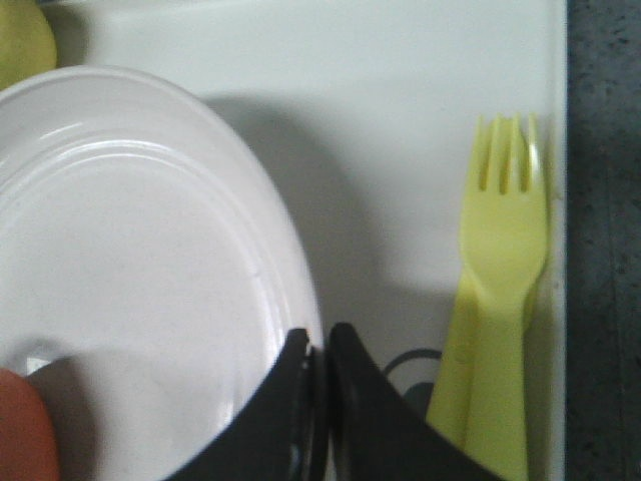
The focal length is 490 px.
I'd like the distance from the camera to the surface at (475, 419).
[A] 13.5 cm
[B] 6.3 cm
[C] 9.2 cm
A
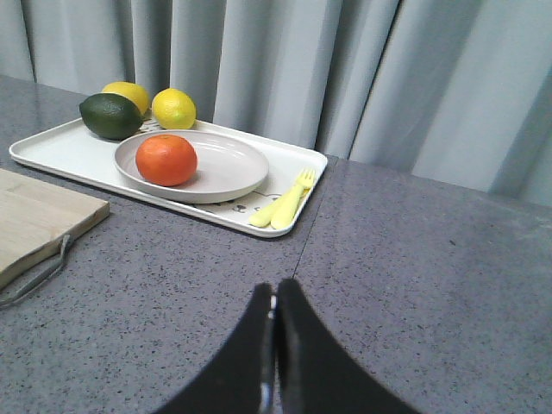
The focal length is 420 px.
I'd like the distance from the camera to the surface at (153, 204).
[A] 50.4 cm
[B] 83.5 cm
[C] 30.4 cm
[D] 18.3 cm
A
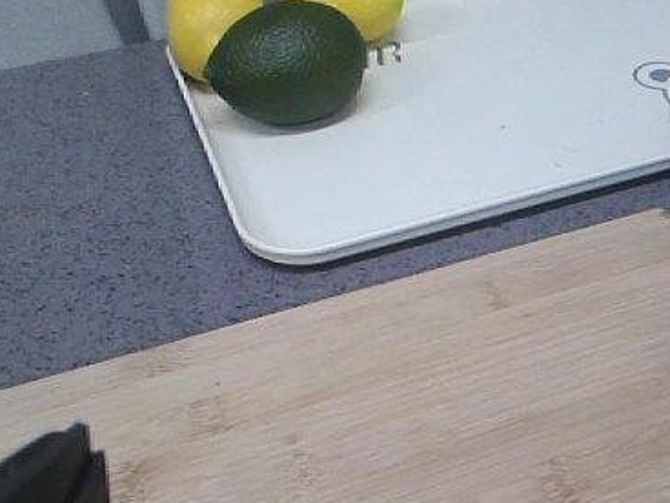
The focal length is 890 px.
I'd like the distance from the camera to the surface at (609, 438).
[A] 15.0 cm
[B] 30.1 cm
B
